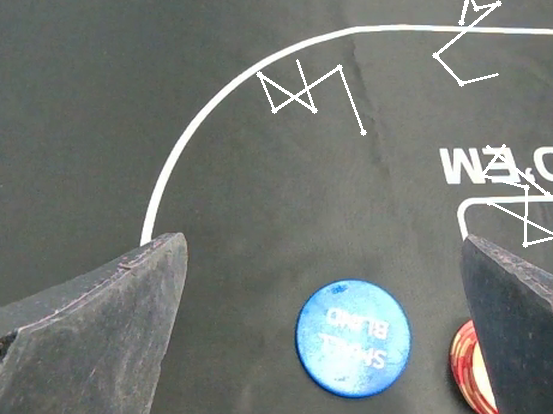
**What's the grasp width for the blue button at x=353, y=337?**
Approximately 4.9cm.

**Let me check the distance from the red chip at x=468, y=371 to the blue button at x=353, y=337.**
Approximately 4.8cm.

